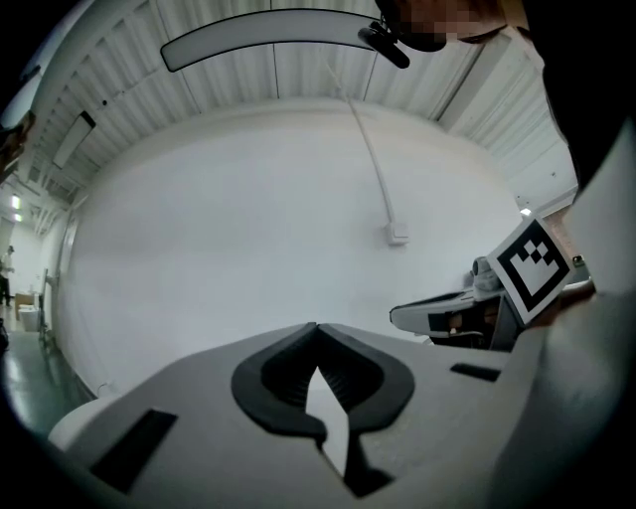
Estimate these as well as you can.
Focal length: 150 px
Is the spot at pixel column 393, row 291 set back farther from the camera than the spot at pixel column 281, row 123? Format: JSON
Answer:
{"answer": false}
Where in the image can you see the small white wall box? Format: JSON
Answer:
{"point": [397, 236]}
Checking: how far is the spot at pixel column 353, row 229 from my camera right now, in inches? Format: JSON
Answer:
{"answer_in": 22.8}
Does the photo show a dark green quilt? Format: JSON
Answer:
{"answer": false}
